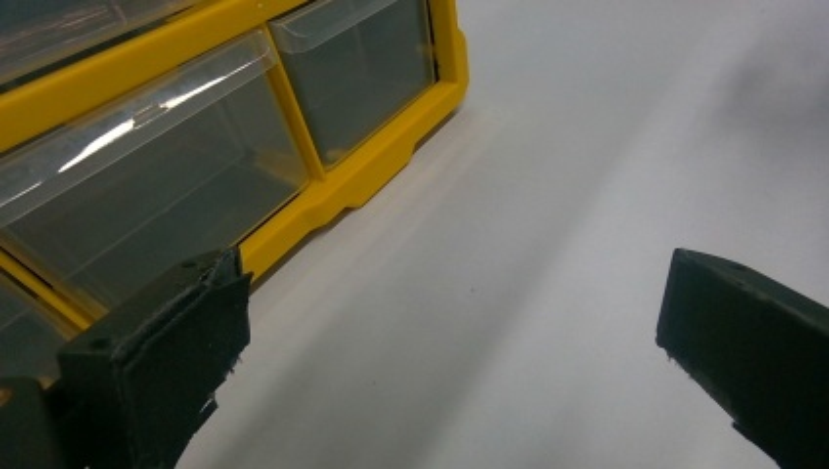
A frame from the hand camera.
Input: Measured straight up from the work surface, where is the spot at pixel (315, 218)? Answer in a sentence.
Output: Its height is 0.016 m.
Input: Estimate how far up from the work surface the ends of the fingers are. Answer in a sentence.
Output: The tips are 0.074 m up.
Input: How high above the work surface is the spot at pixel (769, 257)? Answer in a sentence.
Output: It's 0.000 m up.
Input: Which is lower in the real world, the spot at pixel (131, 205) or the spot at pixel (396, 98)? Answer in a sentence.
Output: It's the spot at pixel (396, 98).
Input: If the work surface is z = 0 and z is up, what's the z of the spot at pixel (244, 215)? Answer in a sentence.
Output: Its height is 0.035 m.
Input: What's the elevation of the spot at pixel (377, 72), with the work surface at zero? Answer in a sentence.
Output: It's 0.057 m up.
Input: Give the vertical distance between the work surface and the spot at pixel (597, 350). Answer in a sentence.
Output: It's 0.000 m up.
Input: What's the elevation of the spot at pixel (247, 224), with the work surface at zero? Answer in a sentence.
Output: Its height is 0.030 m.
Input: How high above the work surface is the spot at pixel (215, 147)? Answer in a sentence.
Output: Its height is 0.072 m.
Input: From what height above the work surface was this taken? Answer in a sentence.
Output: It's 0.161 m up.
